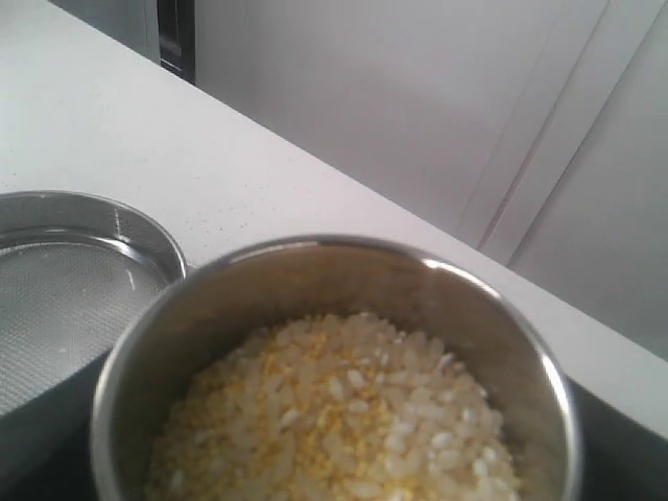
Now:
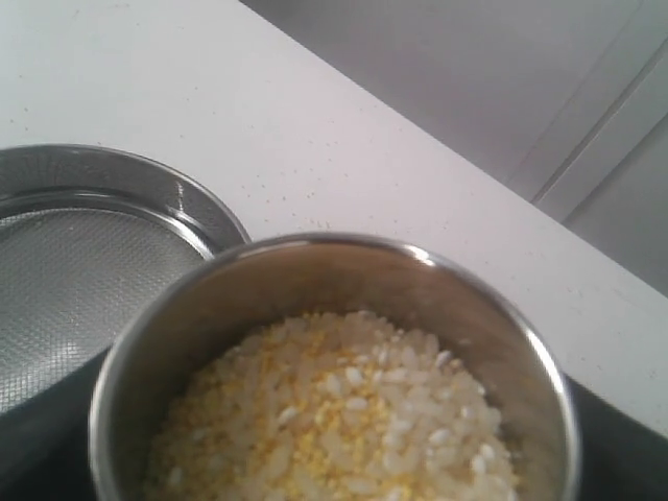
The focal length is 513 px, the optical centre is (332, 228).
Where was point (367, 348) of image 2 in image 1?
moved
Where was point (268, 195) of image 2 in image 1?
[212, 230]
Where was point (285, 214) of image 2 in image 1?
[225, 243]
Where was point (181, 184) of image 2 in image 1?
[135, 218]
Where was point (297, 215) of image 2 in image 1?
[235, 244]
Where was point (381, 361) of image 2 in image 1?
moved
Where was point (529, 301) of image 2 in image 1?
hidden
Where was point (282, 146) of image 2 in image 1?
[225, 194]
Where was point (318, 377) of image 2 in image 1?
moved
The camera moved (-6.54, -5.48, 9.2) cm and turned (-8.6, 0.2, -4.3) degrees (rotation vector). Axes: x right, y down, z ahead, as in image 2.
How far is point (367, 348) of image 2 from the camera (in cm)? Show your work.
Match in image 1: it moved, so can't triangulate
Depth by eye ~ 9.9 cm
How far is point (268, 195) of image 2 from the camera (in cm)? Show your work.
Match in image 1: (212, 230)
Lens distortion: small
Corrected for the turn = (212, 230) rotated by (8.6, -0.2, 4.3) degrees = (212, 143)
Shift in x = 212 - 268 = -56 px
Pixels from centre = 212 - 332 = -120 px
Depth = (focal length * move right - pixels from centre * move ahead) / shift = (513 * (-6.54) - (-120) * 9.2) / (-56) = (-3355.02 - (-1104)) / (-56) = -2251.02 / (-56) = 40.2 cm
